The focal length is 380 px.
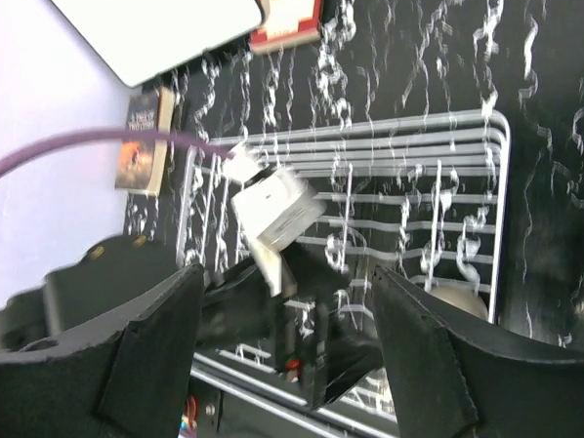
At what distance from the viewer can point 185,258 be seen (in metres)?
0.701

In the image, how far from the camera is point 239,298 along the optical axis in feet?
0.870

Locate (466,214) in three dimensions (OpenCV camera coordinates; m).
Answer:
(0.193, -0.005, 0.423)

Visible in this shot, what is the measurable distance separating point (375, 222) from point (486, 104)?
0.599 ft

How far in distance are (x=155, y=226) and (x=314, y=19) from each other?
1.576 feet

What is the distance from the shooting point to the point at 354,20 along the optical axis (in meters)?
0.543

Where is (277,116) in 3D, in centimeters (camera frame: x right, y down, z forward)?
(-2.3, -16.2, 60.6)

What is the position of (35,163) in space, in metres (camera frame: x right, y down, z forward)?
(-0.499, -0.108, 0.734)

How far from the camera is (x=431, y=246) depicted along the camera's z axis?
0.441 m

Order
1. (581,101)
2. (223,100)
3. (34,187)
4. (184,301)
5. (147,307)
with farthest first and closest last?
(34,187) → (223,100) → (581,101) → (184,301) → (147,307)

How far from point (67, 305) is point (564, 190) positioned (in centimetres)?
42.6

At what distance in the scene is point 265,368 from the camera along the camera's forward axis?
0.560 m

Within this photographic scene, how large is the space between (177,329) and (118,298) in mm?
96

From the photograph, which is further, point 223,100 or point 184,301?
point 223,100

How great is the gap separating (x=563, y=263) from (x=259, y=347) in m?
0.402

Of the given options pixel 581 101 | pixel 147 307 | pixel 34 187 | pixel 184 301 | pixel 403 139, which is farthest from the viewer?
pixel 34 187

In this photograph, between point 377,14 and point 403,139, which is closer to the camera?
point 403,139

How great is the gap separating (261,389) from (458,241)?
35.1cm

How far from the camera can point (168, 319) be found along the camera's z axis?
0.351ft

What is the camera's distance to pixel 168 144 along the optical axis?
77.2 cm

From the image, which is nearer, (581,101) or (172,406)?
(172,406)

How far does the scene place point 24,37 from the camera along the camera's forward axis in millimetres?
712

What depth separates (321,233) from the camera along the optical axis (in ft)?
1.742
